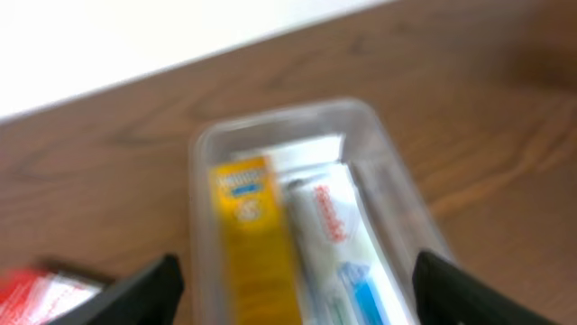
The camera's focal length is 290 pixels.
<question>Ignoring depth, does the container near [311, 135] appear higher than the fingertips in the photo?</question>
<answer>Yes.</answer>
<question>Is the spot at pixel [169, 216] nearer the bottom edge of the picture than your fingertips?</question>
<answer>No.</answer>
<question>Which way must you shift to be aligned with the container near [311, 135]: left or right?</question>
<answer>Right.</answer>
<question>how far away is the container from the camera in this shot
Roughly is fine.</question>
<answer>~23cm.</answer>
